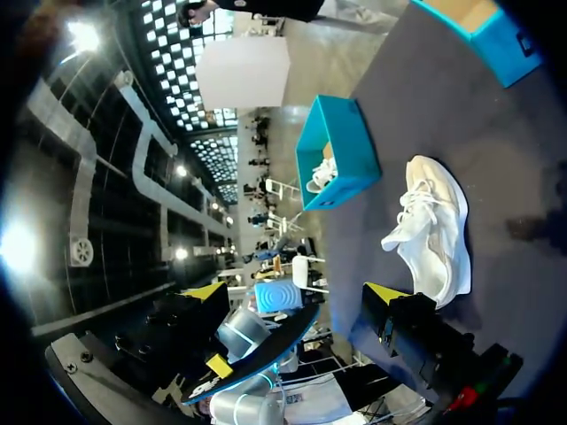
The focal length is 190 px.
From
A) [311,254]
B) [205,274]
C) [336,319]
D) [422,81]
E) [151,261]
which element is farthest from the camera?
[205,274]

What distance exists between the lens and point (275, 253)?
12.029 feet

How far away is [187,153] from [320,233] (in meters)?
6.904

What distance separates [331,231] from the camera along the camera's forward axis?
34.42 inches

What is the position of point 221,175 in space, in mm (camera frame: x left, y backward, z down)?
(3221, -7522, -1819)

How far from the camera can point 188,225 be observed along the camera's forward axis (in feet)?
22.770

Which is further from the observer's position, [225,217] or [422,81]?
[225,217]

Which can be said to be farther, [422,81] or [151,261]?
[151,261]

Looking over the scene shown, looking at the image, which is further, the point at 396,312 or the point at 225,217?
the point at 225,217

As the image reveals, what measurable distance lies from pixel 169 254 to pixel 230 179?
13.293 feet

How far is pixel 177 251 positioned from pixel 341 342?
6.677 meters

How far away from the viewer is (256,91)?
4903 mm

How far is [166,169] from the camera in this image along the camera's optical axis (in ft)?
19.142

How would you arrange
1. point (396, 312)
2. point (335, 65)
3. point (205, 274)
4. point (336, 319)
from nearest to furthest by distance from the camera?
point (396, 312) → point (336, 319) → point (335, 65) → point (205, 274)

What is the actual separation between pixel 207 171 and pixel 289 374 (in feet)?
25.753

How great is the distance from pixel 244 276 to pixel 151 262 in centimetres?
363.1

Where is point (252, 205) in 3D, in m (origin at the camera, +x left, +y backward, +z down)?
(1.709, -7.107, -0.456)

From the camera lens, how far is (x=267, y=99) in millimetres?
5253

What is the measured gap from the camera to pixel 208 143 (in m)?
6.735

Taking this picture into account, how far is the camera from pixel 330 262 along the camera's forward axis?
0.913 m

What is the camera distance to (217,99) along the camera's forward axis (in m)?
4.896

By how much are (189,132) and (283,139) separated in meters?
4.374

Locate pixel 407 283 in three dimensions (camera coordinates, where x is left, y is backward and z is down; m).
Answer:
(-0.282, -0.392, 0.169)
